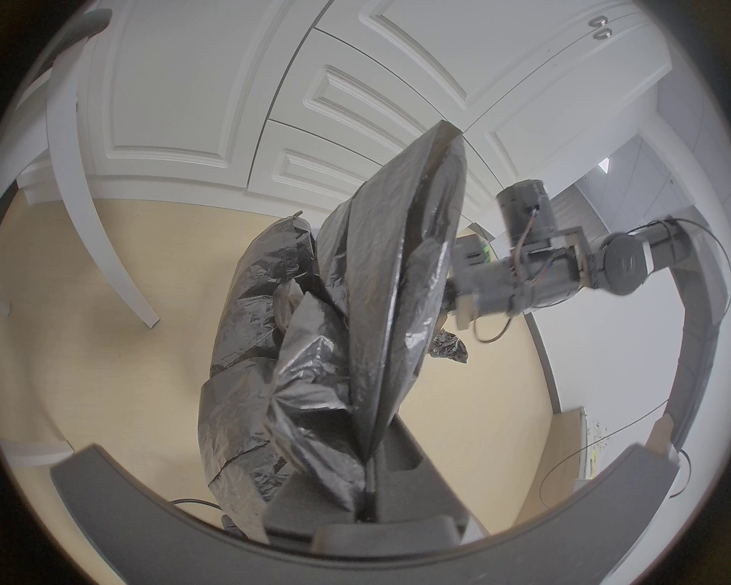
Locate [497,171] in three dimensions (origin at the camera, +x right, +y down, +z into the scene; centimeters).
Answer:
(43.4, -39.4, 49.8)

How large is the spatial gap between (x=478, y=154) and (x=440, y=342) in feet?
1.747

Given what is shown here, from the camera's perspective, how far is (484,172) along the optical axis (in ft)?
1.625

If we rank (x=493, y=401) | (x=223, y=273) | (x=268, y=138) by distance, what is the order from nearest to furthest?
1. (x=268, y=138)
2. (x=223, y=273)
3. (x=493, y=401)

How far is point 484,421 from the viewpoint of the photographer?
2.143ft

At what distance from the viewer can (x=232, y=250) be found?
1.326 feet

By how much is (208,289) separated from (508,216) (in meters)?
0.499

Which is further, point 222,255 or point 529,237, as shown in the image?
point 222,255

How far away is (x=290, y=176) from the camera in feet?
1.330

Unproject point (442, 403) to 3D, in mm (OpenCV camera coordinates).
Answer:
(256, 355, 565)

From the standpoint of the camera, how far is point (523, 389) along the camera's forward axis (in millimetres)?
1036

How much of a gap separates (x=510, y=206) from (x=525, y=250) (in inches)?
1.85

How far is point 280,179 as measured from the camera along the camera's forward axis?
40.4 centimetres

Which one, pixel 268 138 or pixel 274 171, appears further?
pixel 274 171

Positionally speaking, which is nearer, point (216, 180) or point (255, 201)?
point (216, 180)

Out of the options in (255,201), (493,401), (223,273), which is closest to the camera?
(223,273)

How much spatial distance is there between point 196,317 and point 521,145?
936mm

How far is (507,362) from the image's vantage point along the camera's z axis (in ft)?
3.316

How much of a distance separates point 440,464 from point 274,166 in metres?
0.909

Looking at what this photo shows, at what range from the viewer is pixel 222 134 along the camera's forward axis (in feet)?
0.855

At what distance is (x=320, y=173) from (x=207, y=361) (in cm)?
46.5

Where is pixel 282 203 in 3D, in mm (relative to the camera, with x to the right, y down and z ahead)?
(-215, -240, 474)

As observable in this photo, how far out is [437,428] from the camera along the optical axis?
508mm
